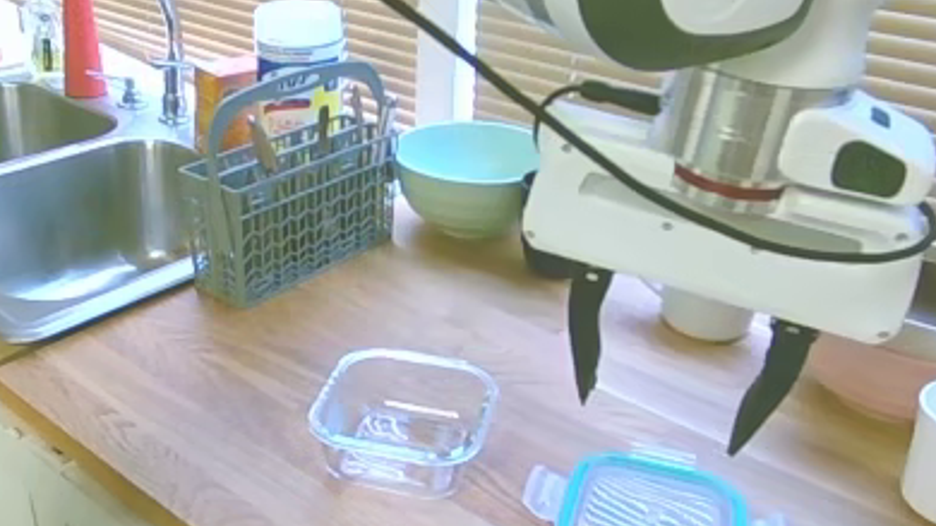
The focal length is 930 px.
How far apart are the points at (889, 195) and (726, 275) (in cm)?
8.8
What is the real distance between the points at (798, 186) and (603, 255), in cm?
10.6
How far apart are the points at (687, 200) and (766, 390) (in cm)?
11.8
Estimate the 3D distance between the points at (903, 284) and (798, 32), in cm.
13.6
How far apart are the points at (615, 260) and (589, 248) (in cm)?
1.6
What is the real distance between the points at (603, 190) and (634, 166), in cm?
2.3
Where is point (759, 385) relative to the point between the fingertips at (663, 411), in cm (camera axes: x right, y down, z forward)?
3.7, -2.0, -4.8
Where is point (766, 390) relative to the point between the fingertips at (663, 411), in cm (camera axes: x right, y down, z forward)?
4.1, -1.7, -4.9
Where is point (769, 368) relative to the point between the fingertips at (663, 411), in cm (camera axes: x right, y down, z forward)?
4.0, -3.0, -5.5
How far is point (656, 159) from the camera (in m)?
0.47
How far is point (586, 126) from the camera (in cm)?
48.7
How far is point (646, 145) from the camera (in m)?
0.47
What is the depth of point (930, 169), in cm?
40.9
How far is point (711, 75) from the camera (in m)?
0.42
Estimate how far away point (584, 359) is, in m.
0.56
